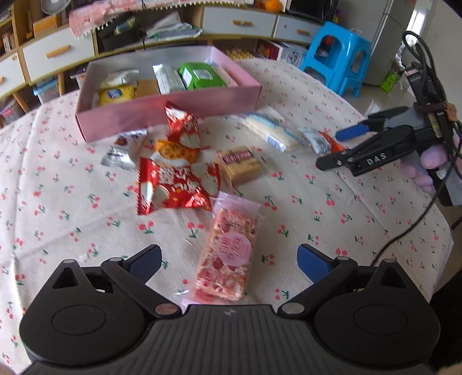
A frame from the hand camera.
### Need the farther of the tan biscuit pack and the pink bar from the camera.
the tan biscuit pack

### How wide do my fingers need to spread to hold the pink bar?
approximately 3.6 centimetres

### Can you estimate how far the pink bar at column 228, row 254 is from the tan biscuit pack at column 241, row 164?
approximately 9.7 centimetres

